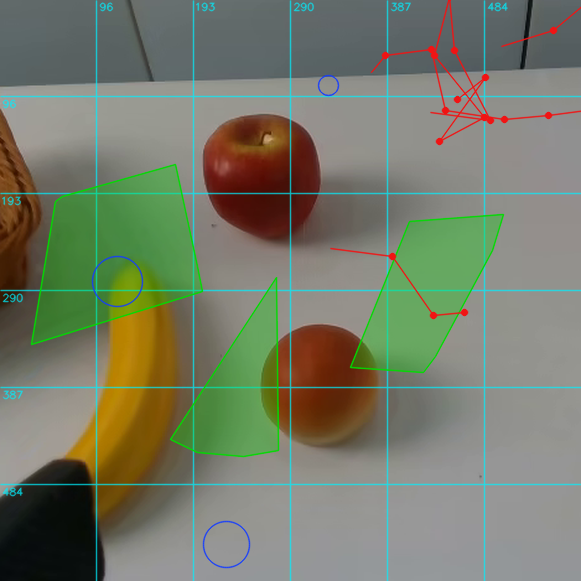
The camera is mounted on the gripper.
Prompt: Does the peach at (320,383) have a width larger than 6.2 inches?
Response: No.

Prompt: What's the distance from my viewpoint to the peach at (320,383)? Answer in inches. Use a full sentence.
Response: The peach at (320,383) sits 15.6 inches from the camera.

